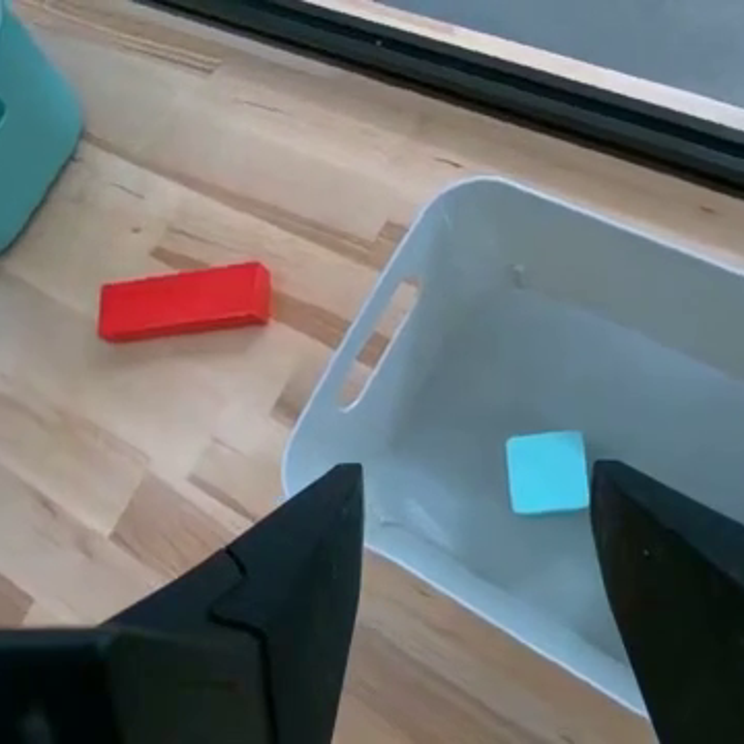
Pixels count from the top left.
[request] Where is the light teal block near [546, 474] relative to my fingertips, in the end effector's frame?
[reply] Right by 3.7 cm, down by 7.1 cm, forward by 13.2 cm.
